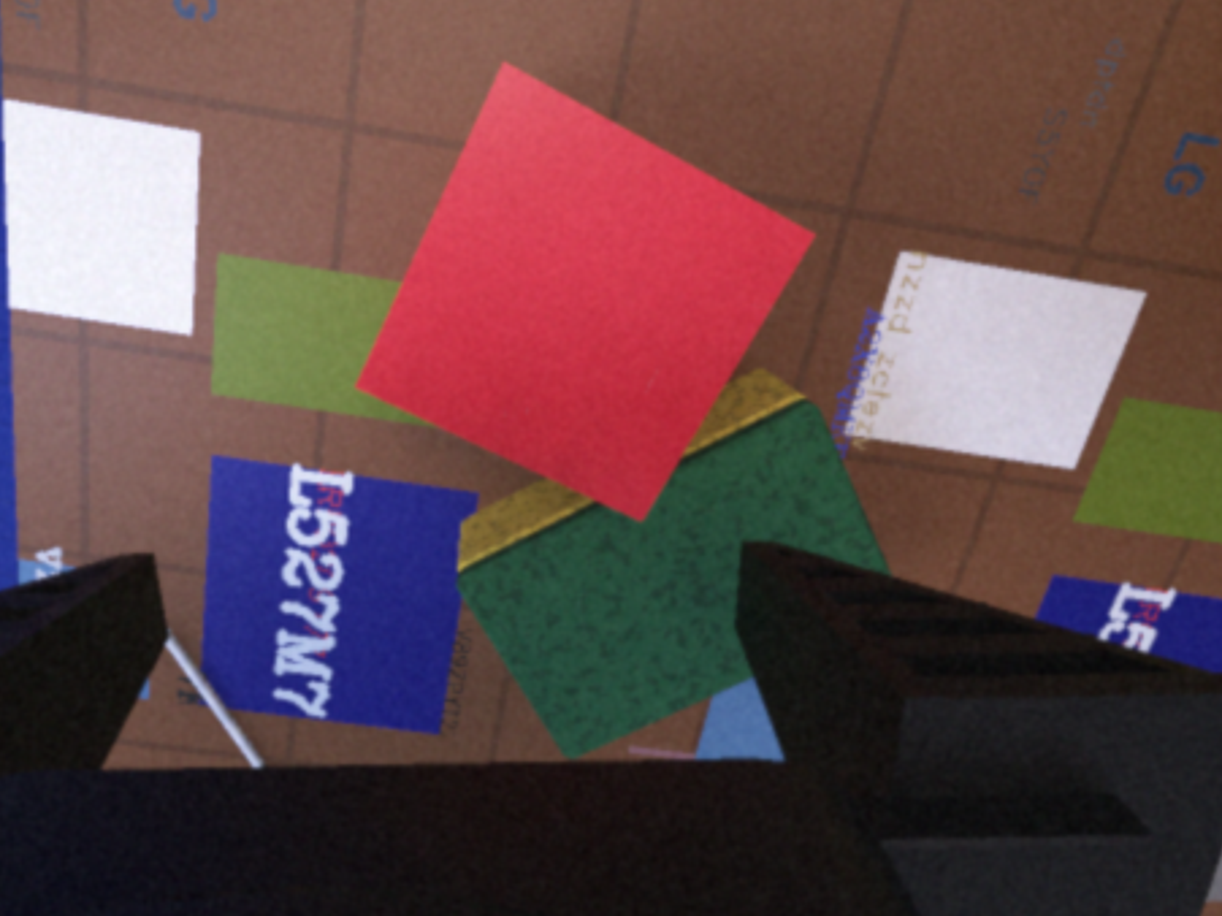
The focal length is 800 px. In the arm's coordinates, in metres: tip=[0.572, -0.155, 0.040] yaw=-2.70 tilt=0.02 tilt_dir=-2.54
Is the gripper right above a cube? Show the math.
Cube: at (578, 296)
Where the gripper would land: (463, 428)
Error right in the picture: about 0.023 m
Error up in the picture: about 0.042 m
Picture right, in the arm's axes = (cos(yaw), sin(yaw)) = (cos(-2.70), sin(-2.70)) = (-0.904, -0.427)
Picture up, in the arm's axes = (-sin(yaw), cos(yaw)) = (0.427, -0.904)
Move = error right * picture right + error up * picture up = 0.023 * (-0.904, -0.427) + 0.042 * (0.427, -0.904) = (-0.003, -0.048) m
New position = tip + move = (0.572, -0.155) + (-0.003, -0.048) = (0.569, -0.203) m
Distance to move = sqrt((-0.003)^2 + (-0.048)^2) = 0.048 m
Lined up (within 0.02 m)? 0.048 >= 0.02, so no
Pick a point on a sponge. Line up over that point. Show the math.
Sponge: at (665, 581)
Where the gripper would land: (463, 428)
Error right in the picture: about 0.046 m
Error up in the picture: about -0.026 m
Picture right, in the arm's axes = (cos(yaw), sin(yaw)) = (cos(-2.70), sin(-2.70)) = (-0.904, -0.427)
Picture up, in the arm's axes = (-sin(yaw), cos(yaw)) = (0.427, -0.904)
Move = error right * picture right + error up * picture up = 0.046 * (-0.904, -0.427) + (-0.026) * (0.427, -0.904) = (-0.053, 0.004) m
New position = tip + move = (0.572, -0.155) + (-0.053, 0.004) = (0.519, -0.151) m
Distance to move = sqrt((-0.053)^2 + 0.004^2) = 0.053 m
Lined up to begin with (within 0.02 m)? 0.053 >= 0.02, so no
